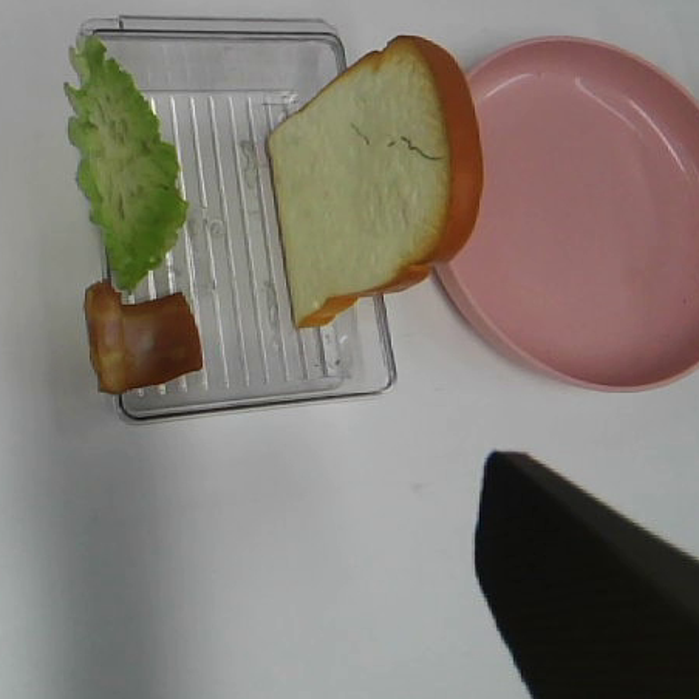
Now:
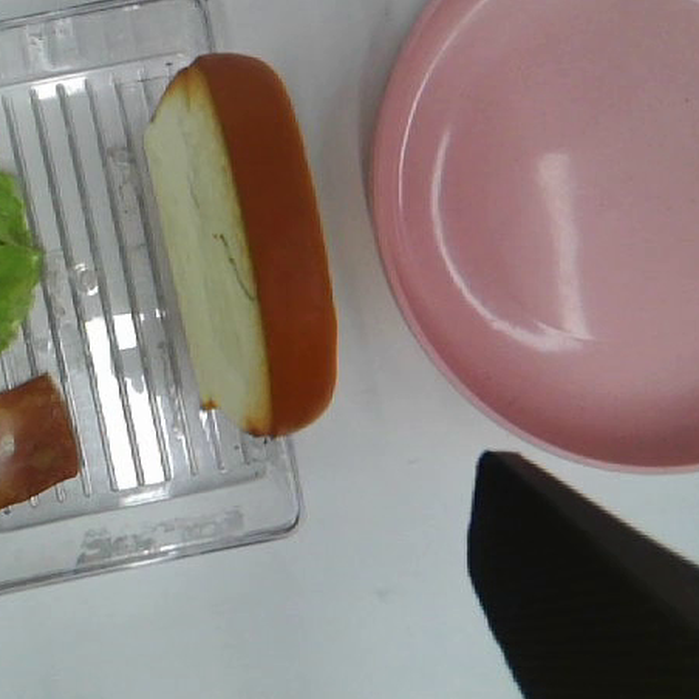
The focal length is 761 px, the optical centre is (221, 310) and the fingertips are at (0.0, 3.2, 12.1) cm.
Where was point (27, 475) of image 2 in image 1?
[164, 364]
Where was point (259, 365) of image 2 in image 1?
[437, 203]
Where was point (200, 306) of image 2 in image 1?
[337, 221]
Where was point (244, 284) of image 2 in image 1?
[428, 154]
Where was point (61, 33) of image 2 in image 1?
[235, 53]
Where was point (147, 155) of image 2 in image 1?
[272, 147]
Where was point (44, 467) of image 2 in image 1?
[178, 360]
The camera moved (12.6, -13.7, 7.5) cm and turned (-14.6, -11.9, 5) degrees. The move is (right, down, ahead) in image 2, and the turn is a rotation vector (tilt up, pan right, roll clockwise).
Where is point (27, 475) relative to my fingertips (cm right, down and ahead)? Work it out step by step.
In image 1: (164, 364)
Lens distortion: small
Without the rotation = (164, 364) rotated by (14.6, 11.9, -5) degrees = (320, 165)
Disparity in y = 165 - 475 = -310 px
Pixels from centre = 165 - 310 = -145 px
Depth = (focal length * move down - pixels from centre * move ahead) / disparity = (761 * (-13.7) - (-145) * 7.5) / (-310) = (-10425.7 - (-1087.5)) / (-310) = -9338.2 / (-310) = 30.1 cm
Right of the camera = (x - centre x) * depth / focal length = (27 - 221) * 30.1 / 761 = -7.7 cm
Down from the camera = (y - centre y) * depth / focal length = (475 - 310) * 30.1 / 761 = 6.5 cm
Offset = (right, down, depth) - fingertips = (-7.7, 6.5, 30.1) - (0.0, 3.2, 12.1) = (-7.7, 3.3, 18.0) cm
If I closed now, would that point be between the fingertips? no
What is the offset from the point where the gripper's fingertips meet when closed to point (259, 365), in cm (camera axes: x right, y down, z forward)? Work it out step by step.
In image 1: (437, 203)
Lens distortion: small
Without the rotation = (437, 203) rotated by (14.6, 11.9, -5) degrees = (626, -58)
Disparity in y = -58 - 365 = -423 px
Pixels from centre = -58 - 310 = -368 px
Depth = (focal length * move down - pixels from centre * move ahead) / disparity = (761 * (-13.7) - (-368) * 7.5) / (-423) = (-10425.7 - (-2760)) / (-423) = -7665.7 / (-423) = 18.1 cm
Right of the camera = (x - centre x) * depth / focal length = (259 - 221) * 18.1 / 761 = 0.9 cm
Down from the camera = (y - centre y) * depth / focal length = (365 - 310) * 18.1 / 761 = 1.3 cm
Offset = (right, down, depth) - fingertips = (0.9, 1.3, 18.1) - (0.0, 3.2, 12.1) = (0.9, -1.9, 6.0) cm
If I closed now, would that point be between the fingertips? no
